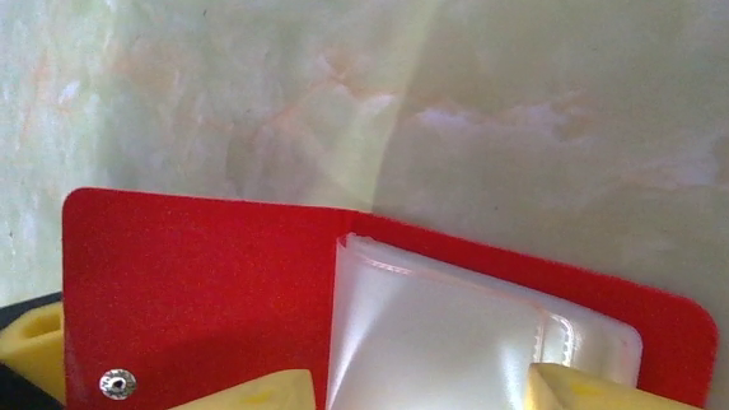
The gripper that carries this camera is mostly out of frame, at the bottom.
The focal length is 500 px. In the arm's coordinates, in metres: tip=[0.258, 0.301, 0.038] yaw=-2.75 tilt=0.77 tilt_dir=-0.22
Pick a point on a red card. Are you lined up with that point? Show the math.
Red card: at (199, 294)
Where the gripper would land, going straight down: (476, 360)
Gap right in the picture ~ -0.071 m
Gap up in the picture ~ 0.011 m
Picture right, in the arm's axes = (cos(yaw), sin(yaw)) = (cos(-2.75), sin(-2.75)) = (-0.924, -0.382)
Picture up, in the arm's axes = (-sin(yaw), cos(yaw)) = (0.382, -0.924)
Move = gap right * picture right + gap up * picture up = -0.071 * (-0.924, -0.382) + 0.011 * (0.382, -0.924) = (0.070, 0.017) m
Target = tip + move = (0.258, 0.301) + (0.070, 0.017) = (0.328, 0.318) m
Length of the move = sqrt(0.070**2 + 0.017**2) = 0.072 m
Lined up (within 0.02 m)? 0.072 >= 0.02, so no
